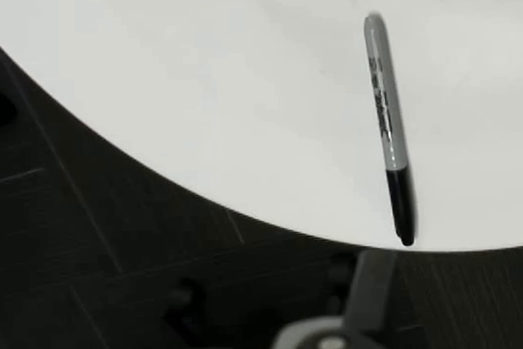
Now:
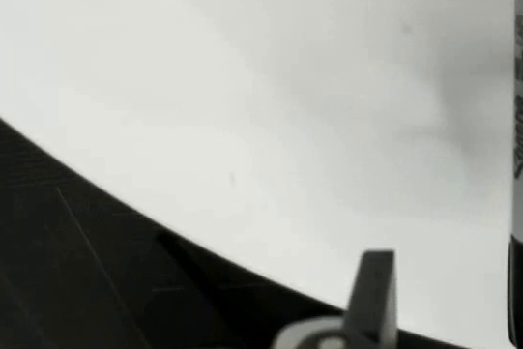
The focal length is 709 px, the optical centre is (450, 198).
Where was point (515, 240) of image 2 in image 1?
[387, 170]
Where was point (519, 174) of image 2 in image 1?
[383, 134]
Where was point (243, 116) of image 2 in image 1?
[246, 125]
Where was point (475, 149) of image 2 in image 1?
[362, 126]
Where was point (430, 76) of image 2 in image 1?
[336, 92]
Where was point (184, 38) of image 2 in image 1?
[215, 87]
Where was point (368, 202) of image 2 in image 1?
[313, 164]
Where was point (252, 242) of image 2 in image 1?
[253, 197]
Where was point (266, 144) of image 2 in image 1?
[258, 139]
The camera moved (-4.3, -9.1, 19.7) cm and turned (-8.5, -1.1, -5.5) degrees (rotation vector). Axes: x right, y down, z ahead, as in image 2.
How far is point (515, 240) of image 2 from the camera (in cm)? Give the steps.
Same point in image 1: (387, 170)
Lens distortion: small
Without the rotation = (387, 170) rotated by (8.5, 1.1, 5.5) degrees = (408, 58)
Parallax in y = 58 − 240 = -182 px
Pixels from centre = 58 − 198 = -140 px
Depth = (focal length × move down − pixels from centre × move ahead) / parallax = (709 × (-9.1) − (-140) × 19.7) / (-182) = (-6451.9 − (-2758)) / (-182) = -3693.9 / (-182) = 20.3 cm
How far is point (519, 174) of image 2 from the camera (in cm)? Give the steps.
Same point in image 1: (383, 134)
Lens distortion: small
Without the rotation = (383, 134) rotated by (8.5, 1.1, 5.5) degrees = (407, 20)
Parallax in y = 20 − 174 = -154 px
Pixels from centre = 20 − 198 = -178 px
Depth = (focal length × move down − pixels from centre × move ahead) / parallax = (709 × (-9.1) − (-178) × 19.7) / (-154) = (-6451.9 − (-3506.6)) / (-154) = -2945.3 / (-154) = 19.1 cm
